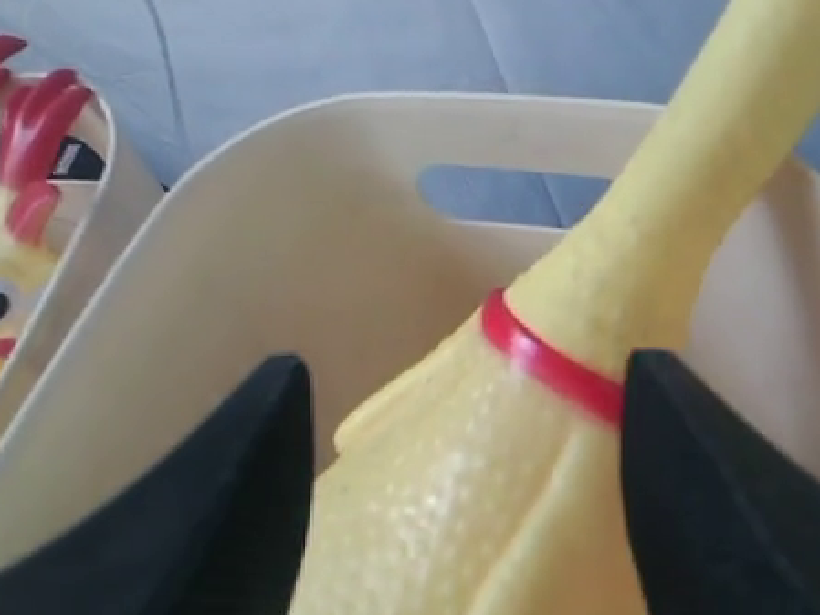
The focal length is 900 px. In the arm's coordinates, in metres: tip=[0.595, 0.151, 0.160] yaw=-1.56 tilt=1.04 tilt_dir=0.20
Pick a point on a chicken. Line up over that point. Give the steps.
Chicken: pixel (466, 533)
Going straight down, the gripper lands at: (543, 531)
Gap right in the picture ≈ -0.014 m
Gap up in the picture ≈ 0.000 m
Picture right, in the arm's axes = (cos(yaw), sin(yaw)) = (cos(-1.56), sin(-1.56)) = (0.011, -1.000)
Picture up, in the arm's axes = (-sin(yaw), cos(yaw)) = (1.000, 0.011)
Move = gap right × picture right + gap up × picture up = -0.014 × (0.011, -1.000) + 0.000 × (1.000, 0.011) = (0.000, 0.014) m
Goal = tip + move = (0.595, 0.151) + (0.000, 0.014) = (0.595, 0.165) m
Length of the move = √(0.000² + 0.014²) = 0.014 m
Lined up to begin with (within 0.02 m)? 0.014 < 0.02, so yes
